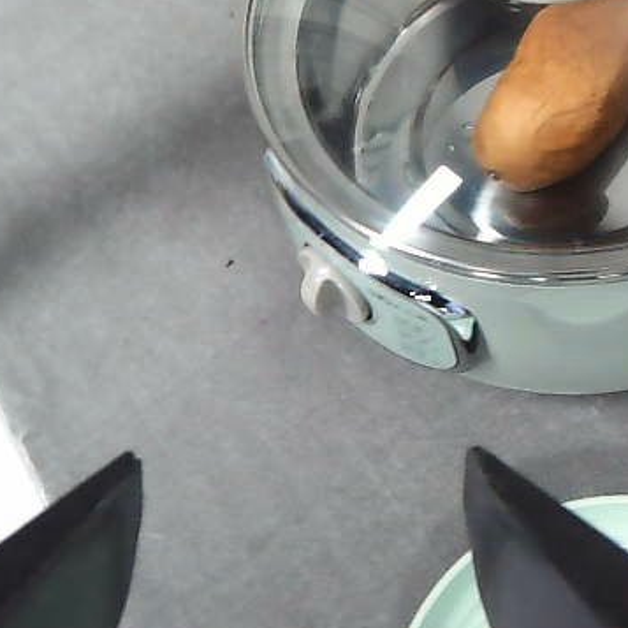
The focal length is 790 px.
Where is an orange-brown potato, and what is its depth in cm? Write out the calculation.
Location: (560, 102)
Edge pixels: (514, 59), (625, 120)
Size in pixels = √((625 - 514)² + (120 - 59)²) = 127 px
Real size ≈ 5.3 cm
Distance from the camera = focal length · real size / size in pixels = 790 · 5.3 / 127 = 33.0 cm
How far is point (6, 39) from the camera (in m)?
0.572
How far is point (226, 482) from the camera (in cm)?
39.3
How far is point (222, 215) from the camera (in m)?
0.459
